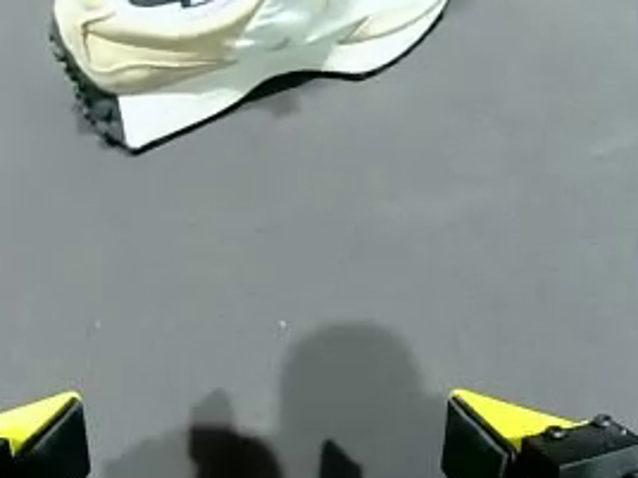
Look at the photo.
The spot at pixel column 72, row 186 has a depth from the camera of 11 in.
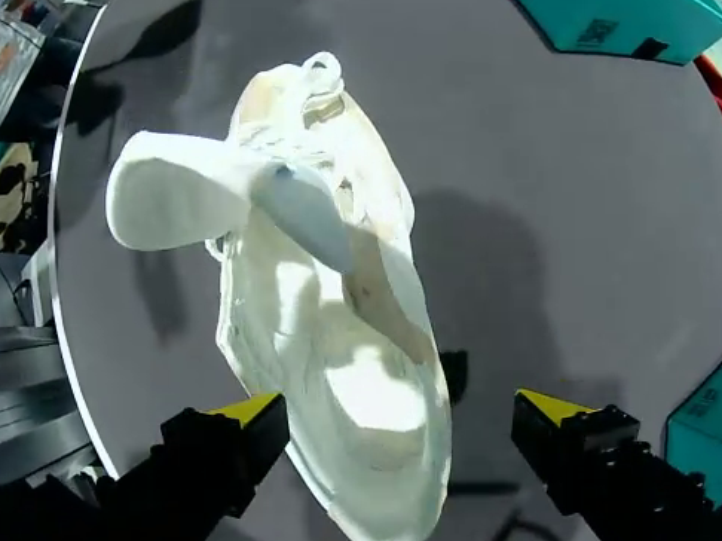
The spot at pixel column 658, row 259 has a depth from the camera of 8 in.
